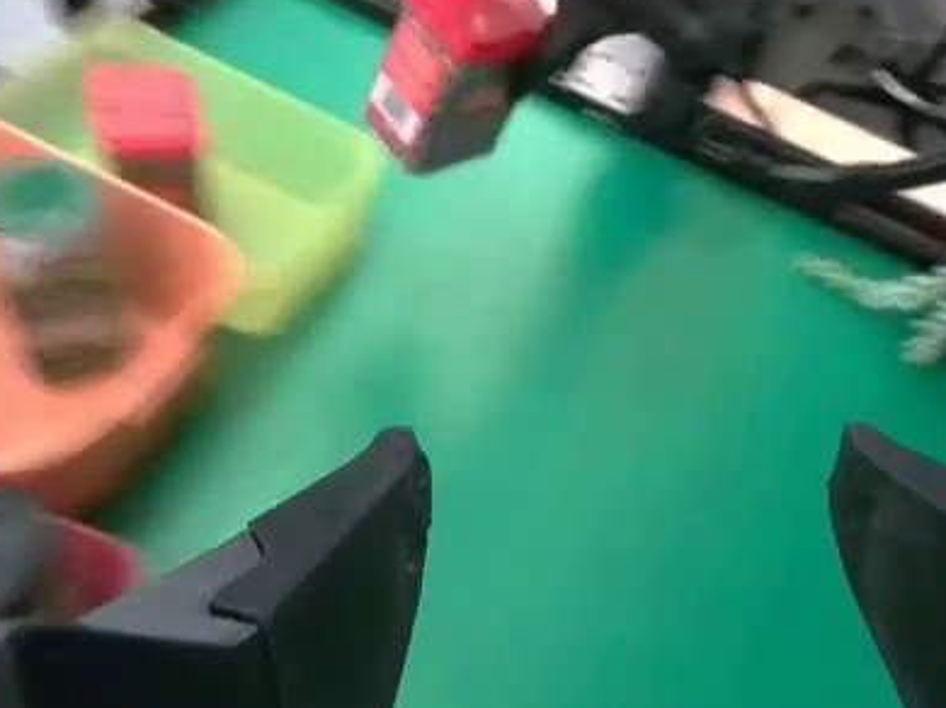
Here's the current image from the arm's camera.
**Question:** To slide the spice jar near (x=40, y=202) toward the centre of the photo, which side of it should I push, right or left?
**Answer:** left

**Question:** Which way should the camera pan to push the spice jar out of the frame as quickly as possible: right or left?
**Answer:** right

